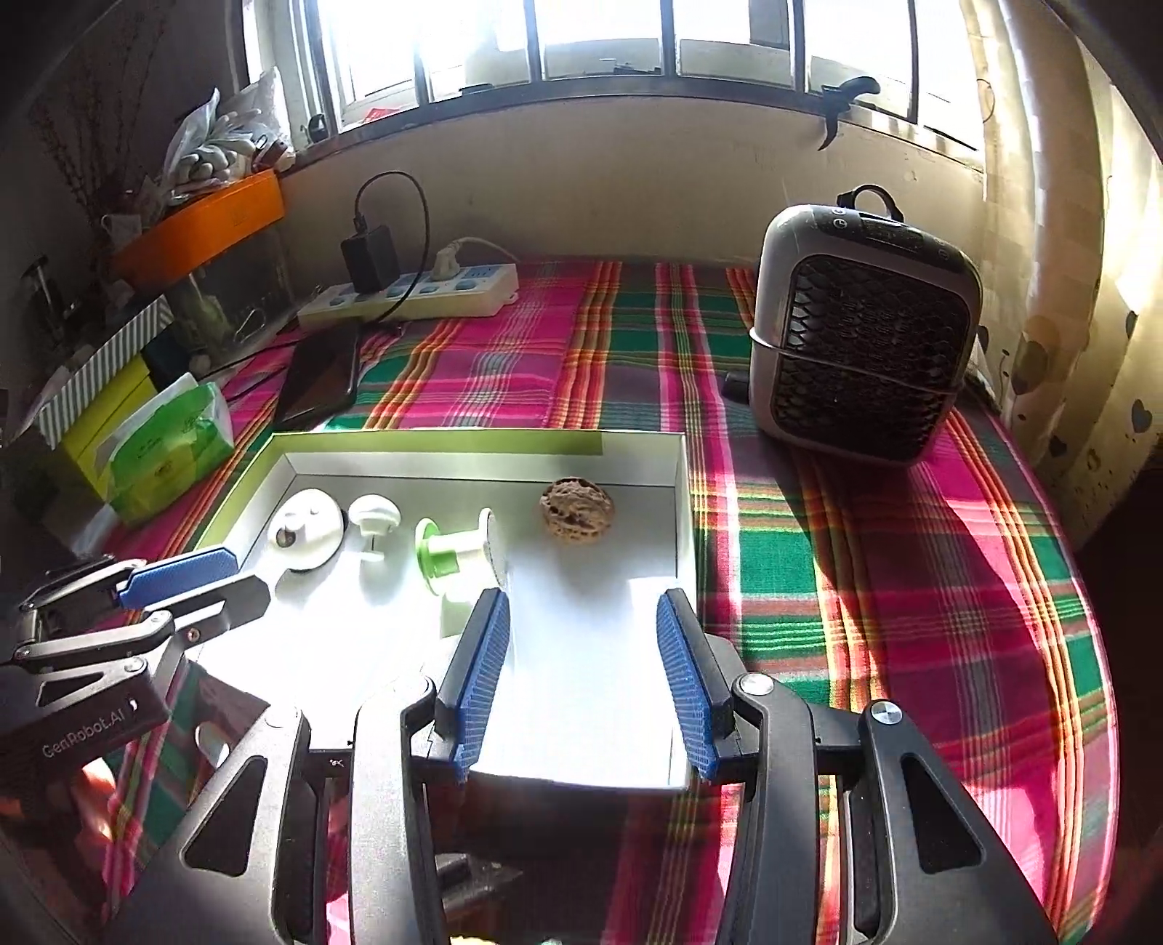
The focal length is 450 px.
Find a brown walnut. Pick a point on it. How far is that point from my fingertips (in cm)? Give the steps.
Where the fingertips would meet: pixel (582, 611), depth ≈ 12.9 cm
Brown walnut: pixel (577, 507), depth ≈ 18.5 cm
Forward = object depth - fingertip depth = 18.5 - 12.9 = 5.6 cm
Right of the fingertips ≈ -0.2 cm
Down from the fingertips ≈ -2.9 cm
Distance = √(forward² + right² + down²) = √(5.6² + (-0.2)² + (-2.9)²) = 6.3 cm
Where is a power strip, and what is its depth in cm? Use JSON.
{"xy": [421, 294], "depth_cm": 37.7}
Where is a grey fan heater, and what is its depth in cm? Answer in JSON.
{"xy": [861, 327], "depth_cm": 16.6}
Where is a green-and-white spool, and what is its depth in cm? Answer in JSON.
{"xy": [454, 556], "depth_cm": 17.3}
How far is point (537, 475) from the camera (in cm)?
22.4
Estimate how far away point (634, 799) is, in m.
0.13
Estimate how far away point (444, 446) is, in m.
0.22
